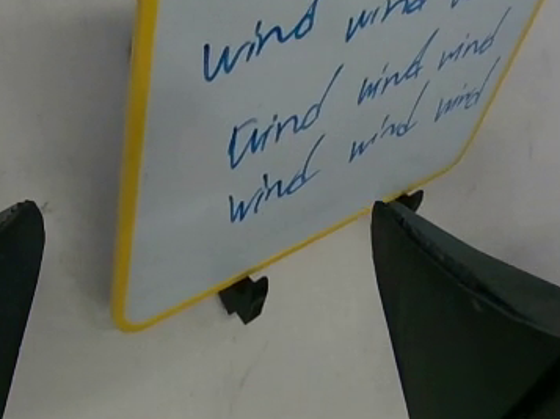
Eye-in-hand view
[request] Is the whiteboard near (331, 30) on the left or right of the gripper as seen in the photo?
[reply] Right.
[request] How far does the TCP still need to travel forward to reach the level of the whiteboard? Use centimeters.
[reply] Something like 12.2 centimeters.
